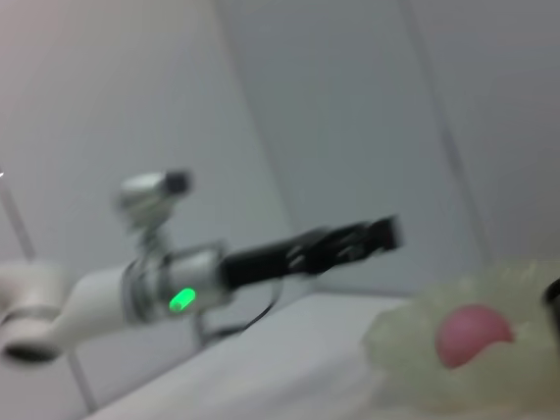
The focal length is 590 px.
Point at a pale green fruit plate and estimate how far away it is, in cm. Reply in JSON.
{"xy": [413, 357], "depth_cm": 53.8}
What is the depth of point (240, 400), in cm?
67.5
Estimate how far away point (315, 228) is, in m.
0.949
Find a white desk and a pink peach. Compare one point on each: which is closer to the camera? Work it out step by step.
White desk: pixel (256, 383), depth ≈ 70.7 cm
Pink peach: pixel (472, 336), depth ≈ 53.8 cm
Depths: 53.8 < 70.7
Answer: pink peach
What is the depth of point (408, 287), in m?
0.802
